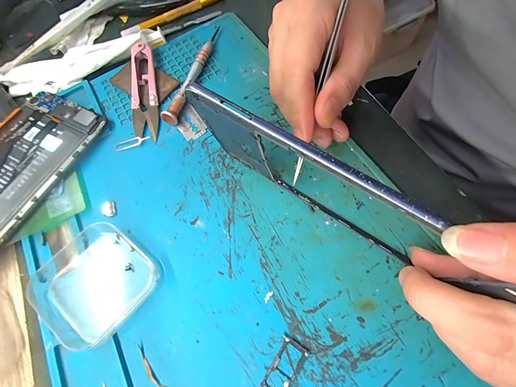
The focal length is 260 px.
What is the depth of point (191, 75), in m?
0.230
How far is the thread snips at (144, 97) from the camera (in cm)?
22.9
